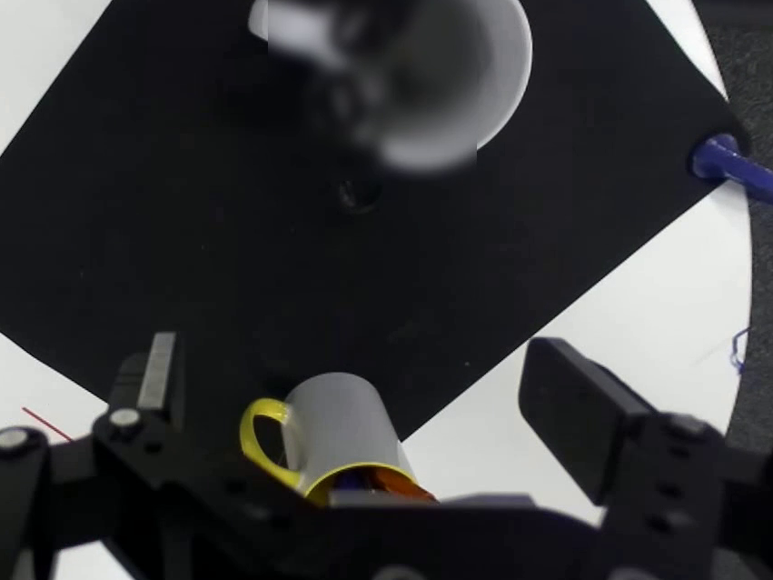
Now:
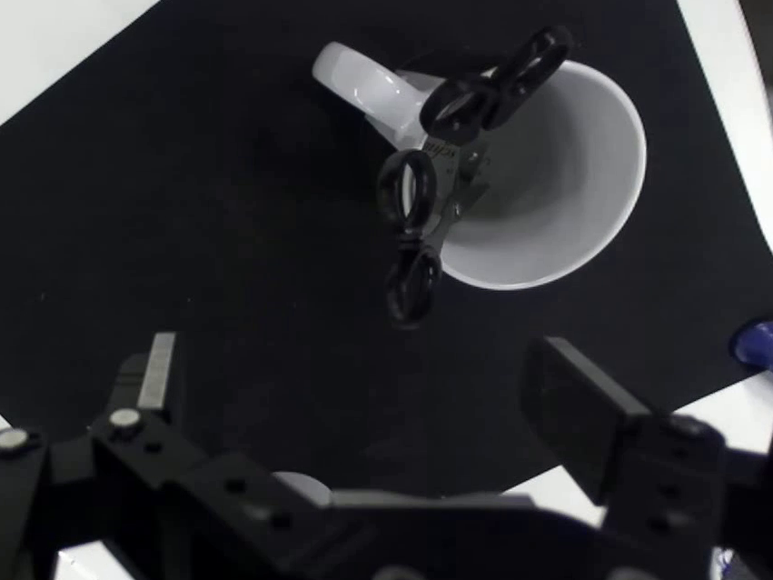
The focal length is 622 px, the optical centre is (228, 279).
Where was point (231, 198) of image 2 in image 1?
[214, 151]
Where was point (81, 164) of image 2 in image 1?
[83, 155]
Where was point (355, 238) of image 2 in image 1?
[328, 157]
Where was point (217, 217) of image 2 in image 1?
[207, 170]
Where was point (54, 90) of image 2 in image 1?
[45, 99]
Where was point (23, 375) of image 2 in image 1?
[83, 345]
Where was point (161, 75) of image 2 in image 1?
[128, 63]
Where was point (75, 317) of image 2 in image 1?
[113, 285]
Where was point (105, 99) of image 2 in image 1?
[88, 95]
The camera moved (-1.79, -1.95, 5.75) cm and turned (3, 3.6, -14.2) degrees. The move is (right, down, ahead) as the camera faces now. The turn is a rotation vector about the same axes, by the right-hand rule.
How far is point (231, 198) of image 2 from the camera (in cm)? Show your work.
In image 1: (214, 151)
Lens distortion: small
Without the rotation = (214, 151) rotated by (-3, -3.6, 14.2) degrees = (203, 180)
Disparity in x = 203 - 231 = -28 px
Pixels from centre = 203 - 228 = -25 px
Depth = (focal length · move right - pixels from centre · move ahead) / disparity = (622 · (-1.79) - (-25) · 5.75) / (-28) = (-1113.38 - (-143.75)) / (-28) = -969.63 / (-28) = 34.6 cm
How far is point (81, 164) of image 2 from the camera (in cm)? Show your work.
In image 1: (83, 155)
Lens distortion: small
Without the rotation = (83, 155) rotated by (-3, -3.6, 14.2) degrees = (75, 150)
Disparity in y = 150 - 164 = -14 px
Pixels from centre = 150 - 279 = -129 px
Depth = (focal length · move down - pixels from centre · move ahead) / disparity = (622 · (-1.95) - (-129) · 5.75) / (-14) = (-1212.9 - (-741.75)) / (-14) = -471.15 / (-14) = 33.7 cm
